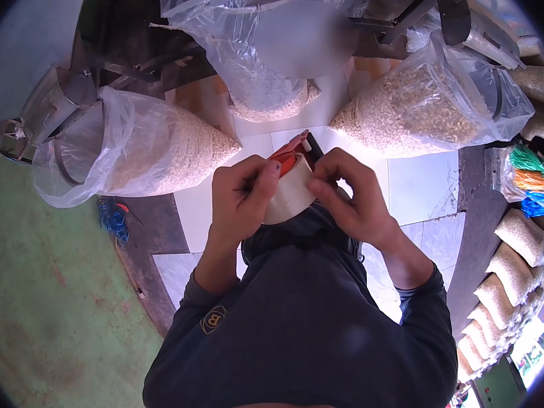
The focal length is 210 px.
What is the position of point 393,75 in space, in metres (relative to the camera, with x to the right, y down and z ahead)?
(0.465, -0.488, 0.584)

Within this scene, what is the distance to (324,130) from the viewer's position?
52.32 inches

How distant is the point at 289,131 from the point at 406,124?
87.0 centimetres

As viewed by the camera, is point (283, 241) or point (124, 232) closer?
point (283, 241)

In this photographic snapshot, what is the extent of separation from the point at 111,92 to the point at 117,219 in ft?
6.008

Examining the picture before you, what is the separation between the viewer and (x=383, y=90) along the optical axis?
632 millimetres

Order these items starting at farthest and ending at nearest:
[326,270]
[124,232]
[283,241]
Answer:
[124,232] > [283,241] > [326,270]

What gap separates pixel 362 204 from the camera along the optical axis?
21.8 centimetres

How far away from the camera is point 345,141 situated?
1.307 metres

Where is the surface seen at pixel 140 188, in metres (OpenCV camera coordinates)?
(-0.459, -0.055, 0.631)

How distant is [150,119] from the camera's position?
22.61 inches

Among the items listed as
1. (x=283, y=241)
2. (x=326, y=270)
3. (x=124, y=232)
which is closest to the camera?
(x=326, y=270)

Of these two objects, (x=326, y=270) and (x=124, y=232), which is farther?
(x=124, y=232)

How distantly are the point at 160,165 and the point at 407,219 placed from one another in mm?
1786

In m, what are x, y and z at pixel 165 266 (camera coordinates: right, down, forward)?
(-1.061, 0.626, 1.836)

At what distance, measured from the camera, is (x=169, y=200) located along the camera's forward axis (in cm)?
162.3

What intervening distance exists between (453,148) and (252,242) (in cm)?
77.3

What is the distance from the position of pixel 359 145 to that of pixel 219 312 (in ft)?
4.371

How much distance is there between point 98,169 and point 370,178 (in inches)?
21.48

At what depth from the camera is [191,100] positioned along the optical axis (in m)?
1.370

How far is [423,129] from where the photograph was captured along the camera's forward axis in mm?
573

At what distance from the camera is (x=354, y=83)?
126.5 cm
